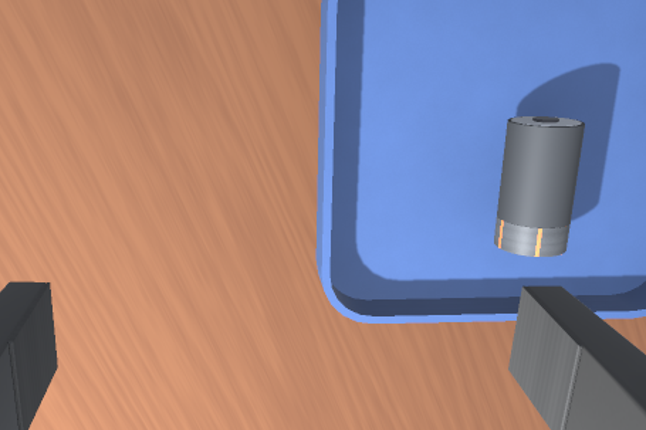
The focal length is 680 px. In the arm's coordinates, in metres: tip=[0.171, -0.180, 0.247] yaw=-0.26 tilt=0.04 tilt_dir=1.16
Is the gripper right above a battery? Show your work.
Battery: pixel (538, 185)
Spot straight below the gripper: (253, 135)
Error right in the image ≈ 0.128 m
Error up in the image ≈ -0.015 m
Image right, in the arm's axes = (cos(yaw), sin(yaw)) = (cos(-0.26), sin(-0.26)) = (0.966, -0.257)
Image up, in the arm's axes = (-sin(yaw), cos(yaw)) = (0.257, 0.966)
Move = error right × image right + error up × image up = 0.128 × (0.966, -0.257) + (-0.015) × (0.257, 0.966) = (0.120, -0.047) m
Target = tip + move = (0.171, -0.180) + (0.120, -0.047) = (0.291, -0.227) m
Distance to move = √(0.120² + (-0.047)²) = 0.129 m
Lined up (within 0.02 m)? 0.129 ≥ 0.02, so no
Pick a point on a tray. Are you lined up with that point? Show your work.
Tray: pixel (453, 100)
Spot straight below the gripper: (253, 135)
Error right in the image ≈ 0.095 m
Error up in the image ≈ 0.019 m
Image right, in the arm's axes = (cos(yaw), sin(yaw)) = (cos(-0.26), sin(-0.26)) = (0.966, -0.257)
Image up, in the arm's axes = (-sin(yaw), cos(yaw)) = (0.257, 0.966)
Move = error right × image right + error up × image up = 0.095 × (0.966, -0.257) + 0.019 × (0.257, 0.966) = (0.097, -0.006) m
Target = tip + move = (0.171, -0.180) + (0.097, -0.006) = (0.268, -0.186) m
Distance to move = √(0.097² + (-0.006)²) = 0.097 m
Lined up (within 0.02 m)? 0.097 ≥ 0.02, so no
